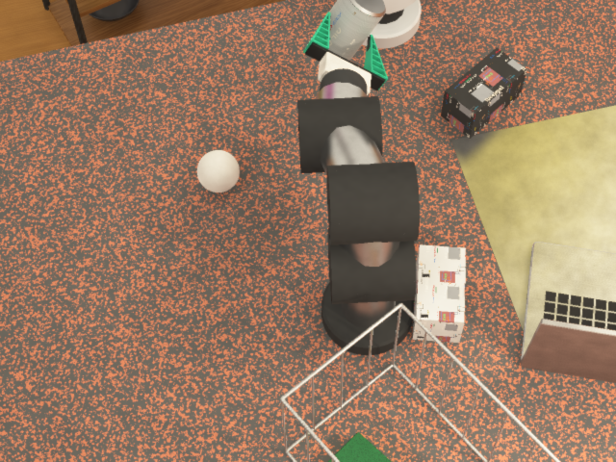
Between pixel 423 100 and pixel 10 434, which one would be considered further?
pixel 423 100

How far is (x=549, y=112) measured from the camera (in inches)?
73.72

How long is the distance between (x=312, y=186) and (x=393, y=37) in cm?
32.2

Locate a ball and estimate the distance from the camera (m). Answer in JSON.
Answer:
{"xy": [218, 171], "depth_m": 1.745}

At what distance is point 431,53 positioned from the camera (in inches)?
76.38

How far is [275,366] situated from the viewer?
5.389 feet

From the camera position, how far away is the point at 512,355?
5.402 ft

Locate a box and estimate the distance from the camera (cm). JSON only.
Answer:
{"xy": [440, 293], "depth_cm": 162.1}

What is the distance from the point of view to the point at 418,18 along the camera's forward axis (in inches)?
76.33

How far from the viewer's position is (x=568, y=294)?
1.68 meters

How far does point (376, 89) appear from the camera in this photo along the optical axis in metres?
1.72

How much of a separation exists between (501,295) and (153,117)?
0.66 meters

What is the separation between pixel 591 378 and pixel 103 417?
71.7cm

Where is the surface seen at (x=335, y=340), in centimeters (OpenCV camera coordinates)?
(4.1, 16.3, 164.7)

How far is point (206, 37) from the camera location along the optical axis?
196.5 cm

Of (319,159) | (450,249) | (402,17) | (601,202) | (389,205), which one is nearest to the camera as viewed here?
(389,205)

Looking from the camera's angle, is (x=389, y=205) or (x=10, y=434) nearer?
(x=389, y=205)

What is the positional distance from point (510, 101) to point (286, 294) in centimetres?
52.1

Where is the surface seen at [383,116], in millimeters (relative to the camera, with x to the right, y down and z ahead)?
(128, -194, 1872)
